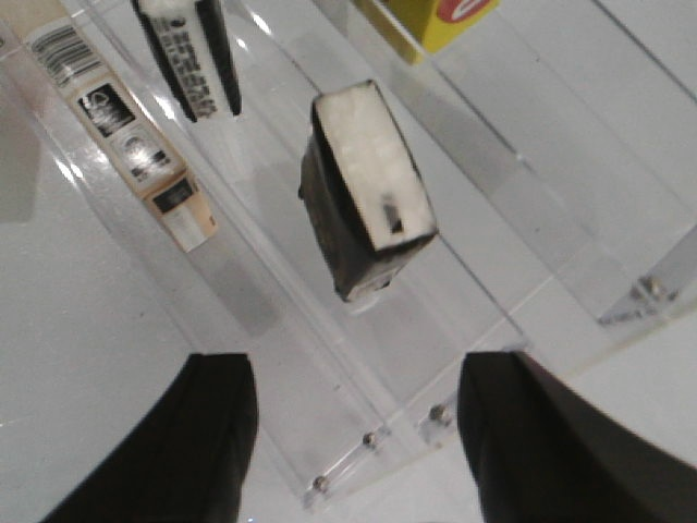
| more remote of point [210, 390] and point [199, 228] | point [199, 228] |
| point [150, 243]-to-point [271, 20] depth gap (centimeters) | 5 |
| straight-line distance point [210, 390] to point [271, 20] (centimeters) | 31 |
| point [496, 309] ↔ point [150, 243] distance (centimeters) | 20 |
| depth to point [496, 309] (centimeters) | 31 |
| real distance point [199, 228] to point [283, 214] (centimeters) | 5 |
